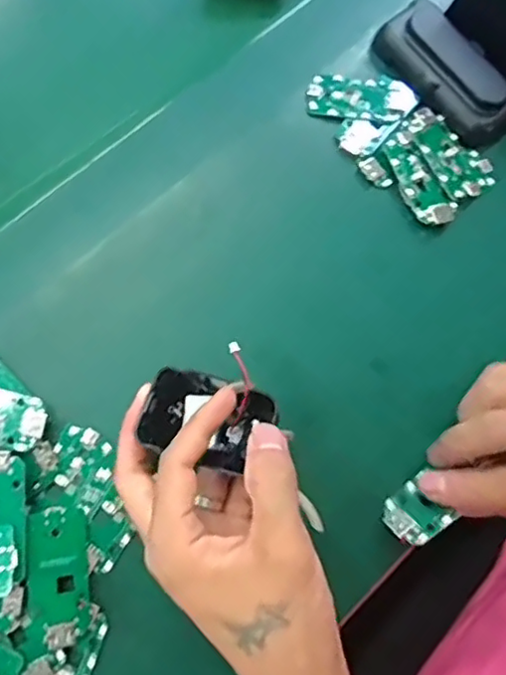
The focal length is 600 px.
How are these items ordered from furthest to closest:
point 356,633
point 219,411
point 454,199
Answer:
1. point 356,633
2. point 454,199
3. point 219,411

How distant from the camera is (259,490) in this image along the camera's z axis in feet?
0.887

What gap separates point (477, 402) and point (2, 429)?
258 mm

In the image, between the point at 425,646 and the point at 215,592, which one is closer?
the point at 215,592

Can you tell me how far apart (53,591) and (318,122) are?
322 mm

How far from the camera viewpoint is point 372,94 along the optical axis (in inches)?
15.81

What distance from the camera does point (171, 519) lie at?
27.1 centimetres

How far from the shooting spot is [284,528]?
26.6 cm

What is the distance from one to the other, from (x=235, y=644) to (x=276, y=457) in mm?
76

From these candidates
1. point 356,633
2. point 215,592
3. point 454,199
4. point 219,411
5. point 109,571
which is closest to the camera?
point 215,592

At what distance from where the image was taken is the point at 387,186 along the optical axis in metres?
0.398

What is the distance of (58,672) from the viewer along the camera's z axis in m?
0.318

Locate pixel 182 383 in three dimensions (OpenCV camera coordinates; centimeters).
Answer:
(-3.8, 2.3, 32.4)

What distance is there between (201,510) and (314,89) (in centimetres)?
27.8

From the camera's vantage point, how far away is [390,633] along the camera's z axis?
70.2cm

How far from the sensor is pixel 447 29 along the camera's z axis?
39.0 centimetres

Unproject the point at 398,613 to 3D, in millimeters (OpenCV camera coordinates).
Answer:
(151, 291, 708)

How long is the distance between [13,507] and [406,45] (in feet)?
1.221

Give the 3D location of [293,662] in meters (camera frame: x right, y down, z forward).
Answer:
(0.014, 0.127, 0.259)

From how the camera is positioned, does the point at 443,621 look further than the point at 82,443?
Yes

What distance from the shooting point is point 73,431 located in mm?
344

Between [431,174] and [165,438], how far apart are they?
24.0 centimetres
